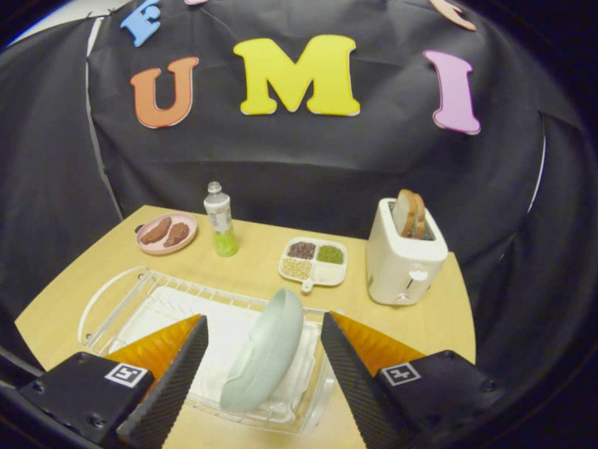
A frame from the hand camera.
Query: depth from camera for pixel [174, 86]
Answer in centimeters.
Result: 53.7 cm
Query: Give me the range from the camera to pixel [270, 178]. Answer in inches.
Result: 27.8 in
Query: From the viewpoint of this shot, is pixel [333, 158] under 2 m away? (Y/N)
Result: Y
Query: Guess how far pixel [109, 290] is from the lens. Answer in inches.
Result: 15.9 in
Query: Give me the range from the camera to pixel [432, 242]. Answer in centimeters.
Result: 38.4 cm
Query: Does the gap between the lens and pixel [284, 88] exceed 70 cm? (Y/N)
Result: N
